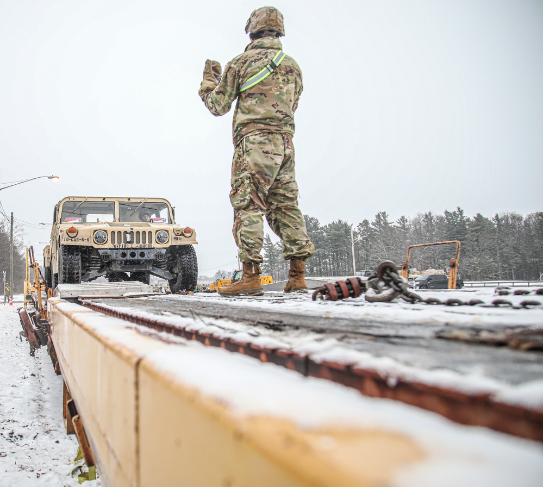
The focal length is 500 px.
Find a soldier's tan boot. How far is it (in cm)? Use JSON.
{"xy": [245, 282], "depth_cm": 326.5}
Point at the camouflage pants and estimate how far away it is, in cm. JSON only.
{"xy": [267, 197], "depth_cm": 356.2}
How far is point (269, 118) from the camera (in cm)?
344.2
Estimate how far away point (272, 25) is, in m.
3.606
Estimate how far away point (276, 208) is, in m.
3.588
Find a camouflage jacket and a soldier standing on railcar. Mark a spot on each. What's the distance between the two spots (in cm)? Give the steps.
Camouflage jacket: pixel (260, 97), depth ≈ 346.4 cm
Soldier standing on railcar: pixel (261, 148), depth ≈ 337.1 cm
Difference across the image ≈ 37.4 cm
Depth difference = 346.4 - 337.1 = 9.3 cm
Distance = √(difference across the image² + depth difference²) = √(37.4² + 9.3²) = 38.5 cm
